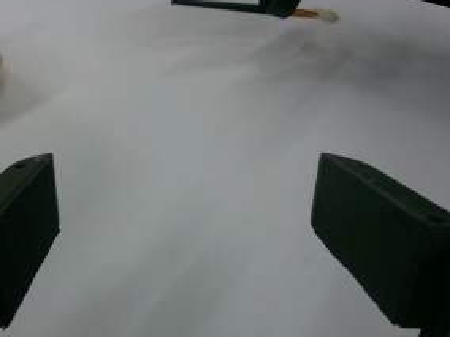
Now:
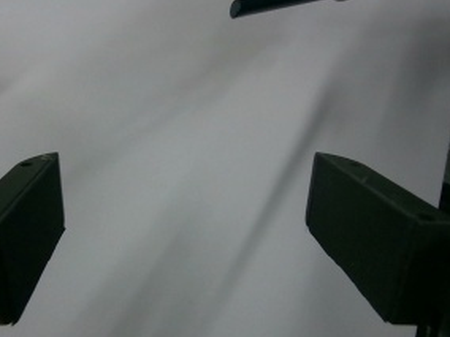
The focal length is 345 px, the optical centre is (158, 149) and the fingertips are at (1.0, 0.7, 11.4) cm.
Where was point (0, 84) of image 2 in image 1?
[40, 96]
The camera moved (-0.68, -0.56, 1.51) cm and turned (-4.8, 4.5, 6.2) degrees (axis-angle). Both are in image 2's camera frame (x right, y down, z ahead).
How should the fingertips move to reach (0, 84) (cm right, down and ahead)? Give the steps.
Match in image 1: (40, 96)
Lens distortion: small
Without the rotation = (40, 96) rotated by (4.8, -4.5, -6.2) degrees = (0, 79)
Disparity in y = 79 - 84 = -5 px, too small to triangulate
Depth by eye ≈ 23.8 cm
Right of the camera = (x - centre x) · depth / focal length = (0 - 158) · 23.8 / 345 = -10.9 cm
Down from the camera = (y - centre y) · depth / focal length = (84 - 149) · 23.8 / 345 = -4.5 cm
Offset = (right, down, depth) - fingertips = (-10.9, -4.5, 23.8) - (1.0, 0.7, 11.4) = (-11.9, -5.2, 12.4) cm
Between the fingers? no
